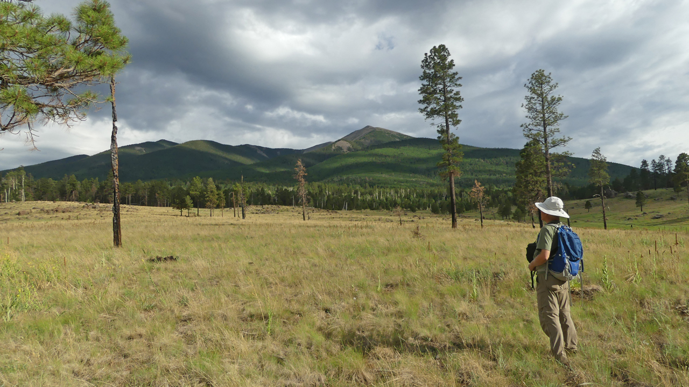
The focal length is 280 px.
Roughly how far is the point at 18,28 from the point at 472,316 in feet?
33.5

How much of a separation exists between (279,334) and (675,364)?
5338 millimetres

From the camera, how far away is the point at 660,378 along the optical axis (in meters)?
3.20

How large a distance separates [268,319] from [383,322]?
2143mm

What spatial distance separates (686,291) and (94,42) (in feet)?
47.7

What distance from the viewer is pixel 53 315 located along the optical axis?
204 inches

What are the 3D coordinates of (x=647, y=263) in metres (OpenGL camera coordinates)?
(8.40, -1.95, -7.73)

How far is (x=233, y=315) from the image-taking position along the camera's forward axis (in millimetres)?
5176

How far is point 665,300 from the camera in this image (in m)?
5.23

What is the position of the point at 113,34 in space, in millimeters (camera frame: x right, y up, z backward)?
(-5992, 4136, -7234)

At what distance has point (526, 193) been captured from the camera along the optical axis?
132 feet

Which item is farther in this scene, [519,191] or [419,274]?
[519,191]

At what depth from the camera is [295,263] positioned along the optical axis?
9016 millimetres

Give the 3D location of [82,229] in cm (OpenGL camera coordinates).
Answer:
(-1901, -259, -2022)

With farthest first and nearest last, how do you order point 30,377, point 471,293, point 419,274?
point 419,274 > point 471,293 > point 30,377

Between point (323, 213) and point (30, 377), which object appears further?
point (323, 213)

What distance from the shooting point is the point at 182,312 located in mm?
5383

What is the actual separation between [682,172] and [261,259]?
94895 mm

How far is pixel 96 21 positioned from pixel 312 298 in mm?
8724

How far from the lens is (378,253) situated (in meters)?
10.5

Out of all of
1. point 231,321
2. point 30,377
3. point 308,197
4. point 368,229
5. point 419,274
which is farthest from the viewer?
point 308,197

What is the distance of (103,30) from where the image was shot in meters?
6.86

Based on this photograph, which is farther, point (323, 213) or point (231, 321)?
point (323, 213)
